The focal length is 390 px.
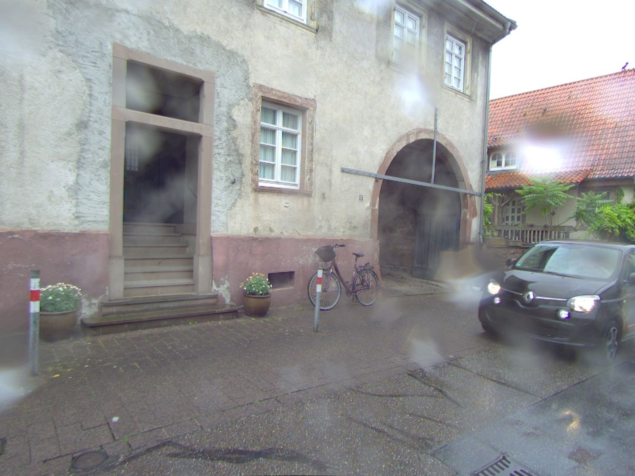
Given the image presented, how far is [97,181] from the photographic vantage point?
5.08 meters

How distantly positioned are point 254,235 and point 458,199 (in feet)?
22.4

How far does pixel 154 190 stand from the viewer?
7310 mm

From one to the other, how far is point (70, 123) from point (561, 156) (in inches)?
829

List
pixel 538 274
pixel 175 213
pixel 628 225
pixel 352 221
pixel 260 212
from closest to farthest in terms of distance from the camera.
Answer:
pixel 538 274
pixel 260 212
pixel 175 213
pixel 352 221
pixel 628 225

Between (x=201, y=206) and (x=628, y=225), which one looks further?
(x=628, y=225)

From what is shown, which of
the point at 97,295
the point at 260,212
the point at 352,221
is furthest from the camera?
the point at 352,221

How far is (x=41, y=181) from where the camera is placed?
15.3ft

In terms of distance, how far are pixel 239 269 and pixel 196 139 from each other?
6.93 ft

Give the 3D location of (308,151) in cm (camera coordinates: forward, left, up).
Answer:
(738, 18, 157)

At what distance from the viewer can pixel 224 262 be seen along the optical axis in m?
6.29

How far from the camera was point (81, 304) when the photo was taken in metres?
4.92

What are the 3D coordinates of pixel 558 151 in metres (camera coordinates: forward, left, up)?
(19.85, -11.80, 4.08)

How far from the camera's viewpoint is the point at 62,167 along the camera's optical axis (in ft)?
15.8

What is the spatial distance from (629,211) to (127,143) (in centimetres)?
1768

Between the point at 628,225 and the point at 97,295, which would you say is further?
the point at 628,225

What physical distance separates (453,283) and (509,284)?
520 centimetres

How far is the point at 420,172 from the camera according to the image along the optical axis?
1213cm

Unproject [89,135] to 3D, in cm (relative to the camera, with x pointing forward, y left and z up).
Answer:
(497, 298, 128)

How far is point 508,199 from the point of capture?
20.7 meters

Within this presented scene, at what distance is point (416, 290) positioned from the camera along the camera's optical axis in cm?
995

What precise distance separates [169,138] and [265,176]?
2182mm

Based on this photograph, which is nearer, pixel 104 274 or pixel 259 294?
pixel 104 274
